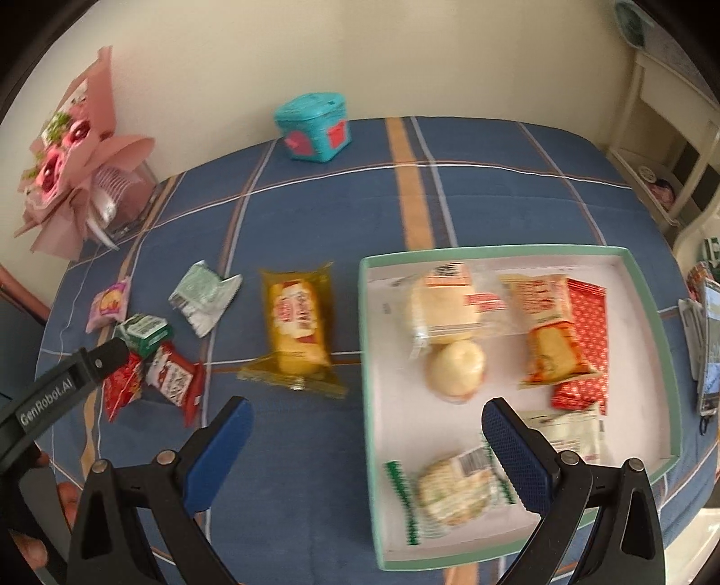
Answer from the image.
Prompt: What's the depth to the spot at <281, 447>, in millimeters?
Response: 192 mm

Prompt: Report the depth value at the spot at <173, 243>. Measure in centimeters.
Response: 31.1 cm

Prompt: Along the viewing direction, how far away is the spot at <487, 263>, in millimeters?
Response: 223 mm

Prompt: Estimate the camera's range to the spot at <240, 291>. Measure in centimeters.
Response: 25.8 cm

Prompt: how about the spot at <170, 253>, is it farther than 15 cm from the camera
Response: yes

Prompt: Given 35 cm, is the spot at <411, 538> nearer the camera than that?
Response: yes

